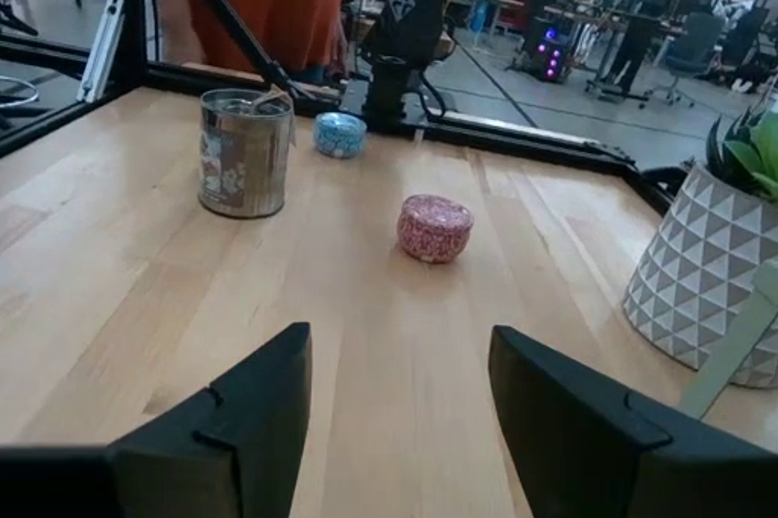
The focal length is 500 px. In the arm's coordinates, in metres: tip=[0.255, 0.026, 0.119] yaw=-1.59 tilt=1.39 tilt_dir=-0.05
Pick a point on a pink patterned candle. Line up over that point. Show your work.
Pink patterned candle: at (433, 225)
Going straight down, the gripper lands: below the picture
Gap right in the picture: about 0.066 m
Gap up in the picture: about 0.276 m
Picture right, in the arm's axes = (cos(yaw), sin(yaw)) = (cos(-1.59), sin(-1.59)) = (-0.019, -1.000)
Picture up, in the arm's axes = (-sin(yaw), cos(yaw)) = (1.000, -0.019)
Move = gap right * picture right + gap up * picture up = 0.066 * (-0.019, -1.000) + 0.276 * (1.000, -0.019) = (0.275, -0.071) m
Target = tip + move = (0.255, 0.026) + (0.275, -0.071) = (0.530, -0.045) m
Length of the move = sqrt(0.275^2 + (-0.071)^2) = 0.284 m
Lined up before the move (within 0.02 m)? 0.284 >= 0.02, so no
